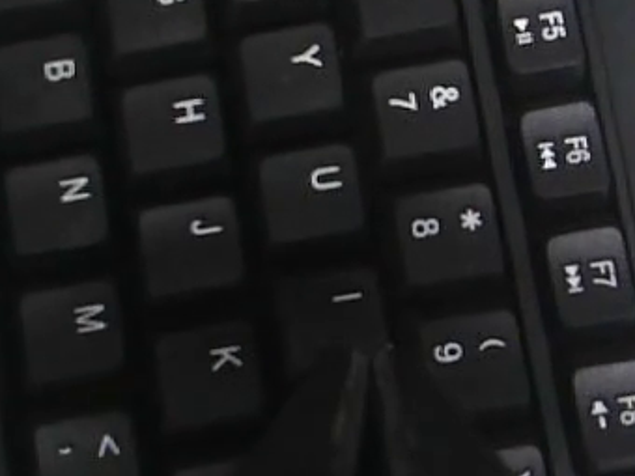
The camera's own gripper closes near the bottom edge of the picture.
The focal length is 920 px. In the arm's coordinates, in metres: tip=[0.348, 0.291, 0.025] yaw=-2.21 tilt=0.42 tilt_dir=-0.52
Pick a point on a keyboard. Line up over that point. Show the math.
Keyboard: pixel (249, 84)
Going straight down, the gripper lands at: (369, 451)
Error right in the image ≈ -0.019 m
Error up in the image ≈ 0.053 m
Image right, in the arm's axes = (cos(yaw), sin(yaw)) = (cos(-2.21), sin(-2.21)) = (-0.597, -0.803)
Image up, in the arm's axes = (-sin(yaw), cos(yaw)) = (0.803, -0.597)
Move = error right × image right + error up × image up = -0.019 × (-0.597, -0.803) + 0.053 × (0.803, -0.597) = (0.054, -0.016) m
Target = tip + move = (0.348, 0.291) + (0.054, -0.016) = (0.402, 0.275) m
Distance to move = √(0.054² + (-0.016)²) = 0.056 m
Lined up to begin with (within 0.02 m)? 0.056 ≥ 0.02, so no
